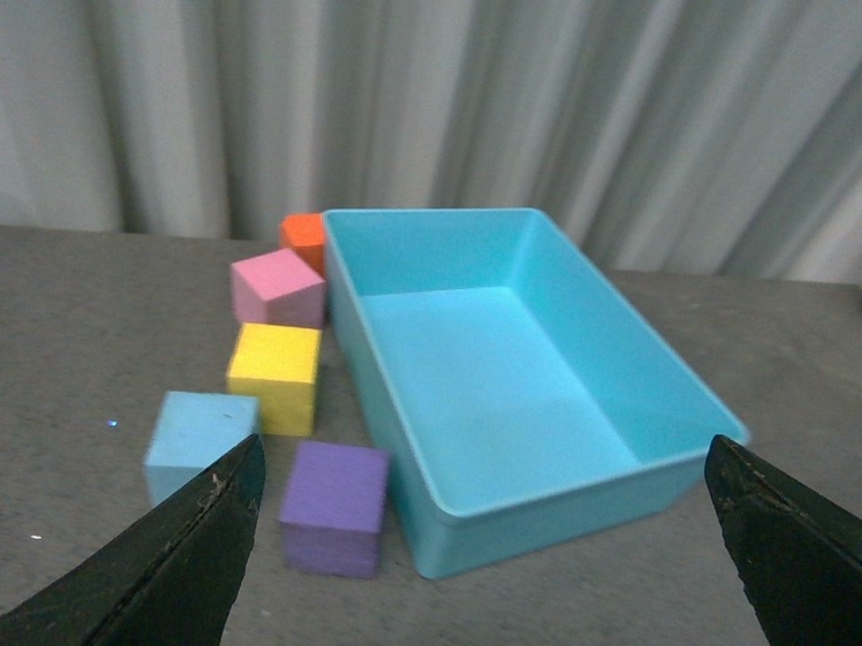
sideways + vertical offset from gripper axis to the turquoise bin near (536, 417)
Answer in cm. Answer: 8.7 cm right; 24.6 cm down
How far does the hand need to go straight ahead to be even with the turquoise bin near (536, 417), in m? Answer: 0.309 m
